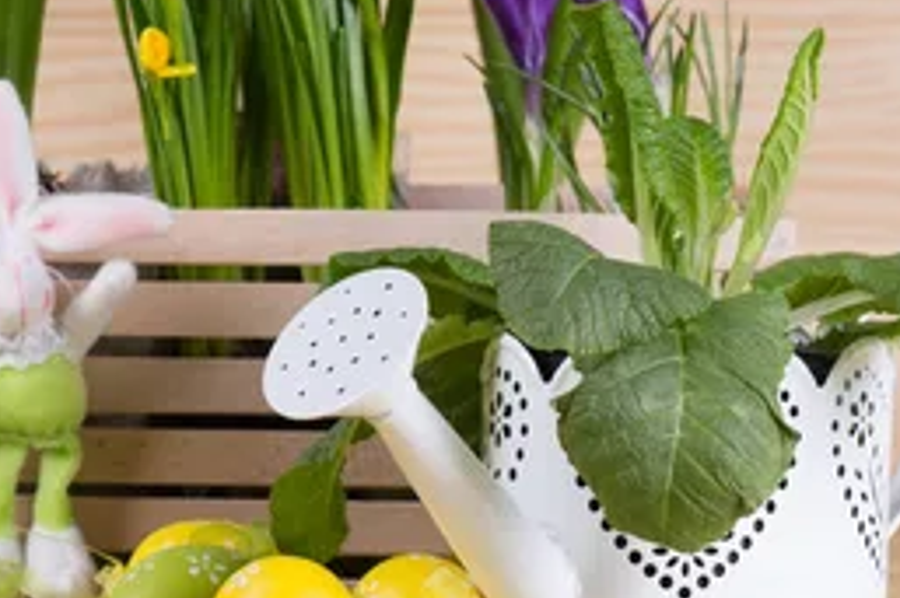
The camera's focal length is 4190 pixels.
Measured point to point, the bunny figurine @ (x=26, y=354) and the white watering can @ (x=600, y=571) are 0.21 m apart.
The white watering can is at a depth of 1.22 m.
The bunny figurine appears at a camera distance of 1.31 m.
